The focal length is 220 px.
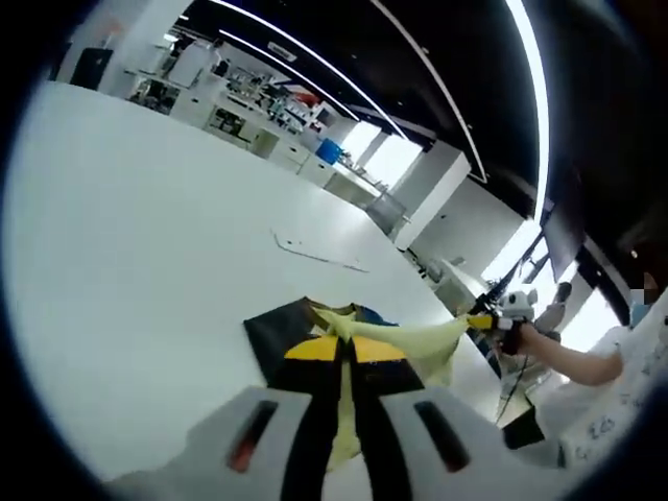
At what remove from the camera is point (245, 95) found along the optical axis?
4372 millimetres

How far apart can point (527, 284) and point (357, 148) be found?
6.296 meters

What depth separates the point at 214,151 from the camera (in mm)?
581

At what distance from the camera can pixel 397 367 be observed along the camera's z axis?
0.080 metres

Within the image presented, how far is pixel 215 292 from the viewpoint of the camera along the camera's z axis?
9.39 inches

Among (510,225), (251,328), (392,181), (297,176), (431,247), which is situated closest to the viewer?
(251,328)

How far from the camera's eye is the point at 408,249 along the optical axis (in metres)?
5.461

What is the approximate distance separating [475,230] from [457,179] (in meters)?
1.270

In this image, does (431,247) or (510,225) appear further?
(431,247)

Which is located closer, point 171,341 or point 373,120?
point 171,341

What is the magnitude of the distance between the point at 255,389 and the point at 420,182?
488.1cm

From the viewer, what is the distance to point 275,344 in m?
0.231

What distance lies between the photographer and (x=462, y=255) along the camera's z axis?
15.015 feet

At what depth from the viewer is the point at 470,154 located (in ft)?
13.158

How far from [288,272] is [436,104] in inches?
168.52

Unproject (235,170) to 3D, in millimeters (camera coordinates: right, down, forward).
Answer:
(-324, -220, 579)

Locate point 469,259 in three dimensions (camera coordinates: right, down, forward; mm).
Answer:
(2898, 359, 4461)

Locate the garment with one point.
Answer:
(361, 328)

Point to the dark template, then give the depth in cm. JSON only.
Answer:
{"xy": [273, 328], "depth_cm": 25.3}
